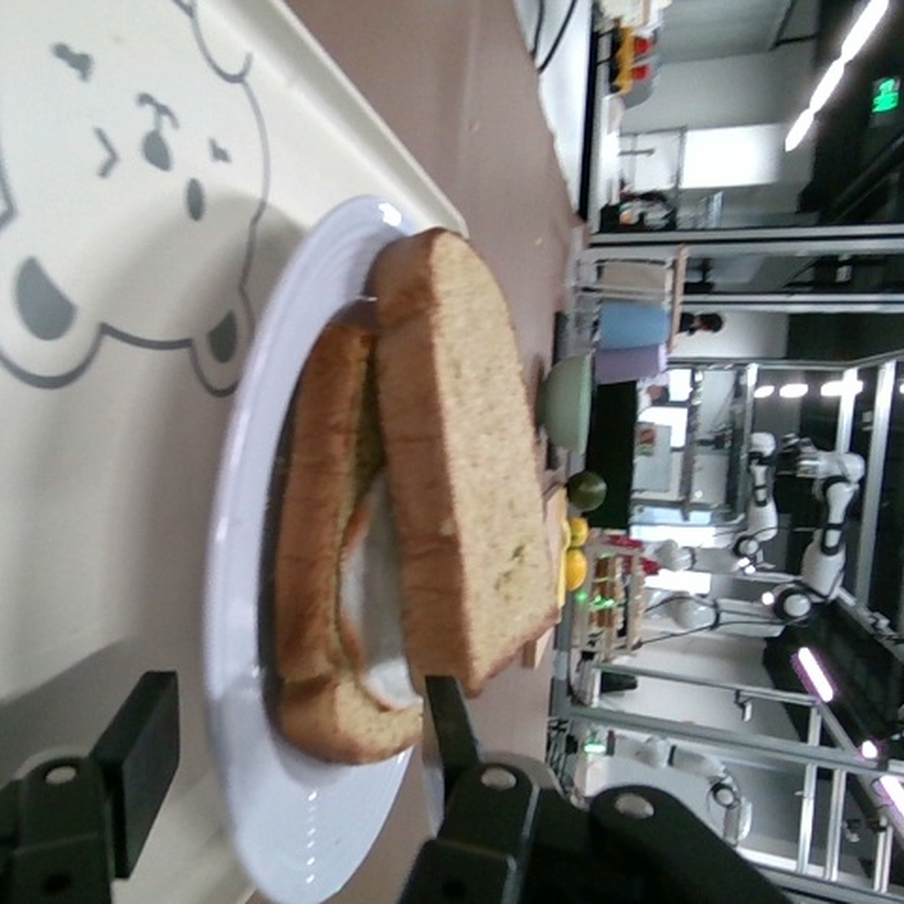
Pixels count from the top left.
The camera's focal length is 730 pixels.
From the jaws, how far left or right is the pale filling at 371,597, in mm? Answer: 18 millimeters right, roughly.
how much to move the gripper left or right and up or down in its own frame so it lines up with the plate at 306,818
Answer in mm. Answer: It's 2 millimeters left and 50 millimeters down.
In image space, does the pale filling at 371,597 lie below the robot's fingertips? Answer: No.
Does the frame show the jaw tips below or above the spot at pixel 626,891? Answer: In the frame, the jaw tips are above the spot at pixel 626,891.
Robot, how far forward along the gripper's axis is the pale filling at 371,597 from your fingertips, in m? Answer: It's 0.06 meters.
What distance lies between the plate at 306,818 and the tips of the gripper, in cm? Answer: Approximately 7 centimeters.
